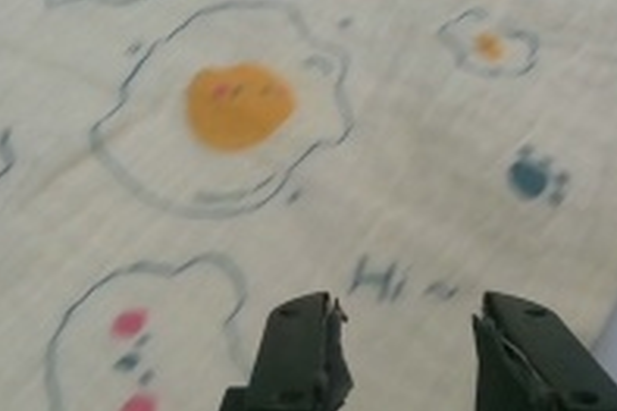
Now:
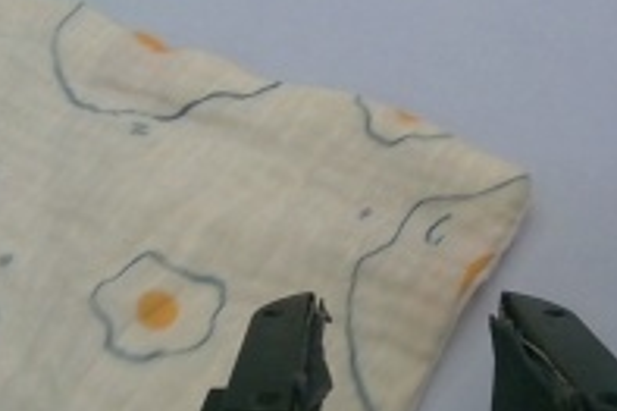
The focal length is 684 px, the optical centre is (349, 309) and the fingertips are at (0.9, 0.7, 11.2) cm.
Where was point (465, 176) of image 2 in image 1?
out of view
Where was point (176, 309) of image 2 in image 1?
[502, 48]
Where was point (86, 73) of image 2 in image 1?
out of view
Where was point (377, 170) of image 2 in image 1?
out of view
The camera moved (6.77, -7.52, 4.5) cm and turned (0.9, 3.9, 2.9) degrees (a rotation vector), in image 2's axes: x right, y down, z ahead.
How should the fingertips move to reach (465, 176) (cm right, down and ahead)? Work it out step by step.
In image 1: out of view, so can't triangulate
Estimated depth ≈ 17.2 cm
Right of the camera = (x − centre x) × depth ÷ focal length = (465 − 349) × 17.2 ÷ 684 = 2.9 cm
Down from the camera = (y − centre y) × depth ÷ focal length = (176 − 309) × 17.2 ÷ 684 = -3.3 cm
Offset = (right, down, depth) − fingertips = (2.9, -3.3, 17.2) − (0.9, 0.7, 11.2) = (2.0, -4.0, 6.0) cm
Between the fingers? no
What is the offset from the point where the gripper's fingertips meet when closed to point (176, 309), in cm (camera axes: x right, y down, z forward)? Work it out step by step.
In image 1: (502, 48)
Lens distortion: small
Without the rotation = (502, 48) rotated by (-0.9, -3.9, -2.9) degrees = (440, 57)
Disparity in x = 440 − 176 = 264 px
Pixels from centre = 440 − 349 = 91 px
Depth = (focal length × move right − pixels from centre × move ahead) ÷ disparity = (684 × 6.77 − 91 × 4.5) ÷ 264 = (4630.68 − 409.5) ÷ 264 = 4221.18 ÷ 264 = 16.0 cm
Right of the camera = (x − centre x) × depth ÷ focal length = (176 − 349) × 16.0 ÷ 684 = -4.0 cm
Down from the camera = (y − centre y) × depth ÷ focal length = (309 − 309) × 16.0 ÷ 684 = 0.0 cm
Offset = (right, down, depth) − fingertips = (-4.0, 0.0, 16.0) − (0.9, 0.7, 11.2) = (-4.9, -0.7, 4.8) cm
Between the fingers? no
